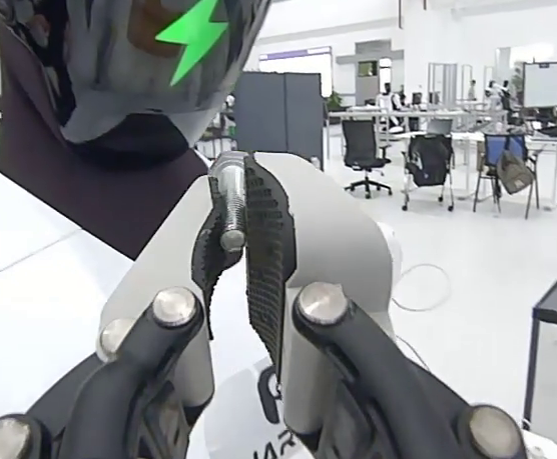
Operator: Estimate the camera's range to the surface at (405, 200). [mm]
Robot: about 5075 mm
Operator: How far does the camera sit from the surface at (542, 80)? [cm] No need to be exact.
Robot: about 544 cm
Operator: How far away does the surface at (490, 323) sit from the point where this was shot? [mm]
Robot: about 2674 mm
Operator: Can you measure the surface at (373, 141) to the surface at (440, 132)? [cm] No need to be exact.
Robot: about 75 cm
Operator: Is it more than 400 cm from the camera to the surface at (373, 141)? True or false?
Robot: true
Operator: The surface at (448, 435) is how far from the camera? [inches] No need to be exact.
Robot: about 3 in
